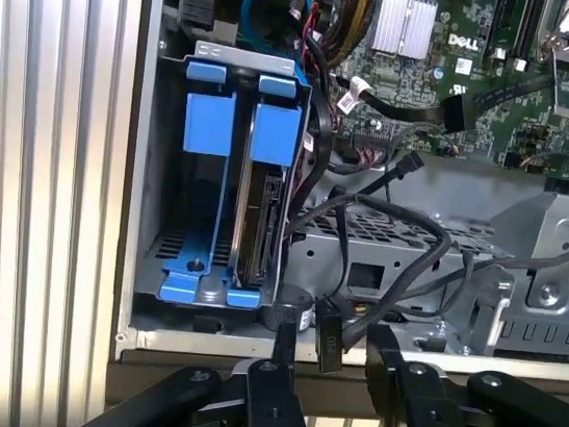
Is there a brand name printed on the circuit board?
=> Yes, it says DELL.
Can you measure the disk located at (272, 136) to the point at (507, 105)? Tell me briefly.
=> Looks like 25.1 cm.
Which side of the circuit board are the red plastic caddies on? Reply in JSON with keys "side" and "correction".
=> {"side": "left", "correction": "the caddies are blue, not red"}
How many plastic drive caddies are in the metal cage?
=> There are two drive caddies in the cage.
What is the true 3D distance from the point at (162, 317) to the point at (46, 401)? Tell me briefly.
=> Roughly 26.0 cm.
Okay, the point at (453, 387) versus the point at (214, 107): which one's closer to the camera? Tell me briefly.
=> Pretty sure it's the point at (453, 387).
